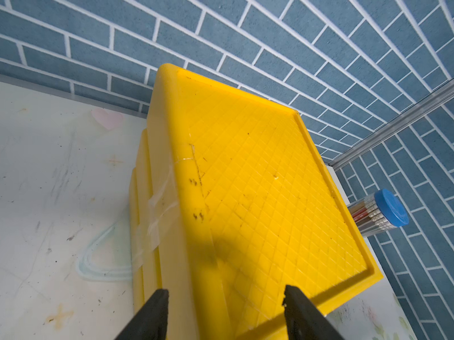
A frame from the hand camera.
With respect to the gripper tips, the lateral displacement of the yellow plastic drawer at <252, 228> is 18 millimeters right.
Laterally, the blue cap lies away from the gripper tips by 294 millimeters right.
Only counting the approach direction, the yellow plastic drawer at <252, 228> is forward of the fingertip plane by 43 millimeters.
